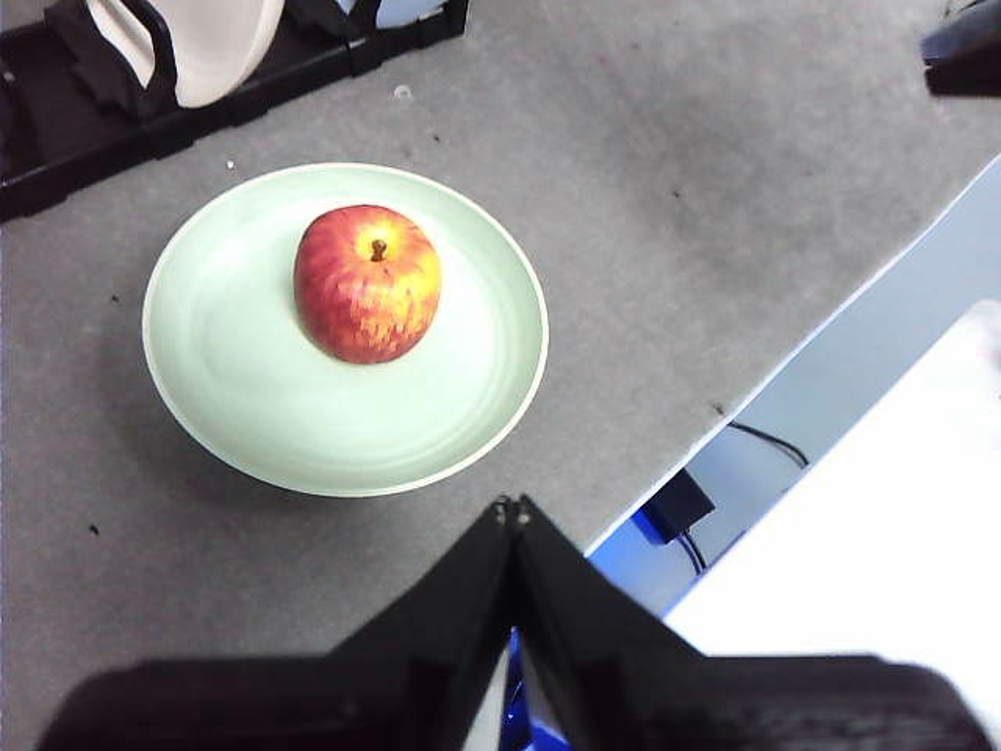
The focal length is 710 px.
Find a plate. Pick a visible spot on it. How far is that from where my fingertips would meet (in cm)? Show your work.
Where the fingertips would meet: at (511, 519), depth ≈ 13.3 cm
Plate: at (252, 377), depth ≈ 35.9 cm
Forward = object depth - fingertip depth = 35.9 - 13.3 = 22.6 cm
Right of the fingertips ≈ -13.1 cm
Down from the fingertips ≈ -2.6 cm
Total distance = √(forward² + right² + down²) = √(22.6² + (-13.1)² + (-2.6)²) = 26.3 cm
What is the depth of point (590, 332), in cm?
41.7
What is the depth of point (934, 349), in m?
0.46
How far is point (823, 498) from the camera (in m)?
0.39
